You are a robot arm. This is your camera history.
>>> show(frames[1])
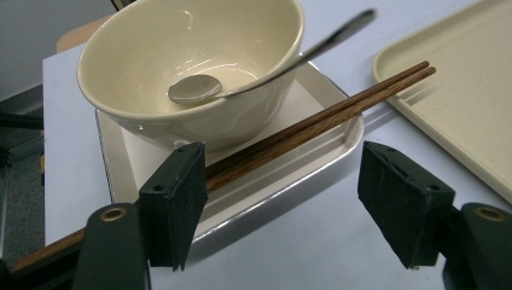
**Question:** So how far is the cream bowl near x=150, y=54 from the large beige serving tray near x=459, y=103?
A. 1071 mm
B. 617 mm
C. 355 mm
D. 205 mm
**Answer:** D

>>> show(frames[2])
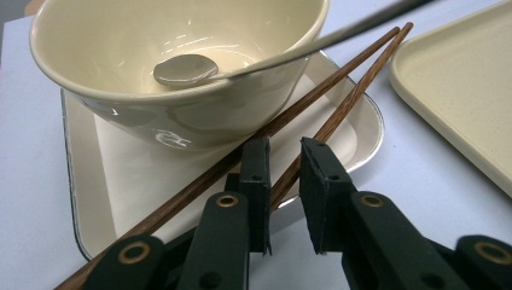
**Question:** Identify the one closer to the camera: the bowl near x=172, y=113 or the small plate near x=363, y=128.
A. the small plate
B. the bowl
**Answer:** B

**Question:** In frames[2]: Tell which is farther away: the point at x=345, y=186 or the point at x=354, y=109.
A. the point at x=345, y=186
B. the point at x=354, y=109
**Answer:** B

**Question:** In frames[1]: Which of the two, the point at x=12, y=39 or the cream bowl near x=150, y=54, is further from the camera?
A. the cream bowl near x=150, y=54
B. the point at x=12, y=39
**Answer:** B

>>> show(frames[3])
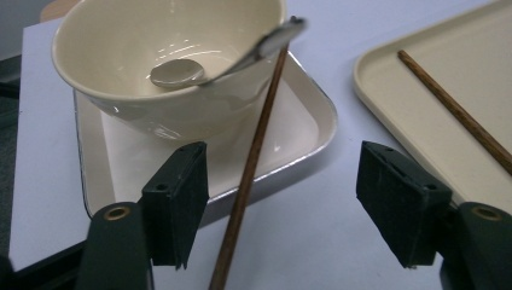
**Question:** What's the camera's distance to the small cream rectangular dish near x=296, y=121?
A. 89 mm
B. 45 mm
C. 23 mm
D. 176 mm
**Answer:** D

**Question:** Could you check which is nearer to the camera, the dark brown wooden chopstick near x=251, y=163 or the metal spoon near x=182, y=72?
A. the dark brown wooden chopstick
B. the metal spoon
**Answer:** A

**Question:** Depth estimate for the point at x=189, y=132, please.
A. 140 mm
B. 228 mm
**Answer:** A

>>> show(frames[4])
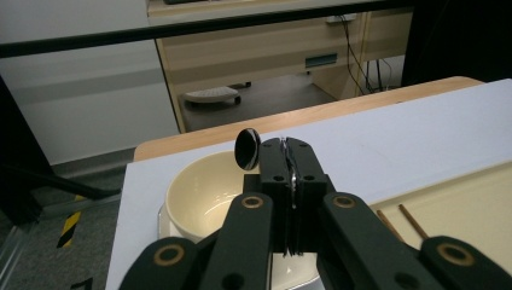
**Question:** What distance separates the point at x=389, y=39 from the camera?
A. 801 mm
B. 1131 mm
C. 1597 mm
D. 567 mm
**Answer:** C

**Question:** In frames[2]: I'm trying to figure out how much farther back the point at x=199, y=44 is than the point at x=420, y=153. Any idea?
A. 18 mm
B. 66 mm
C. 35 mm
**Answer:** C

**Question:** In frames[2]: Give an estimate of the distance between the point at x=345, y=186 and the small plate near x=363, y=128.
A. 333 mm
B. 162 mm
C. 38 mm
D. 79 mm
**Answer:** D

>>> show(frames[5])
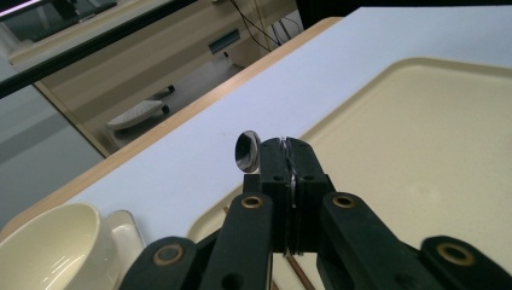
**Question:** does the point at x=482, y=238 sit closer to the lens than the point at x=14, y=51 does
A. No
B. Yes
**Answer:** B

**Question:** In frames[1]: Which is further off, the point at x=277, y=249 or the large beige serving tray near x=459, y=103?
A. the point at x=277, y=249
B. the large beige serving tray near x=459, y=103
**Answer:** B

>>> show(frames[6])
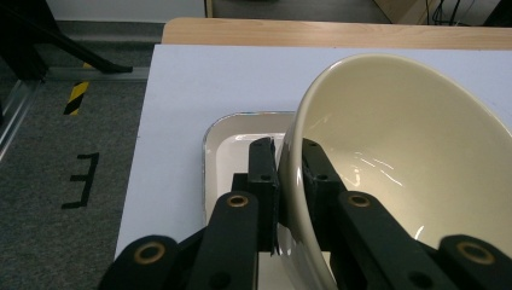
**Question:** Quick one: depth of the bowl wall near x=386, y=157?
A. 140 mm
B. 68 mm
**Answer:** A

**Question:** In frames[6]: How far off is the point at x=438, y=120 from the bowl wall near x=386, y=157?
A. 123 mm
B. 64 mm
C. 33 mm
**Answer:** C

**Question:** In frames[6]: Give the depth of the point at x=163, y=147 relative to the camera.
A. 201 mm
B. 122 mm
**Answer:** A

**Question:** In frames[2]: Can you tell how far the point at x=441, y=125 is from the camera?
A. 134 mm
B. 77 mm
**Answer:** A

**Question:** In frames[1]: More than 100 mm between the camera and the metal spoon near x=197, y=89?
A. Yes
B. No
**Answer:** A

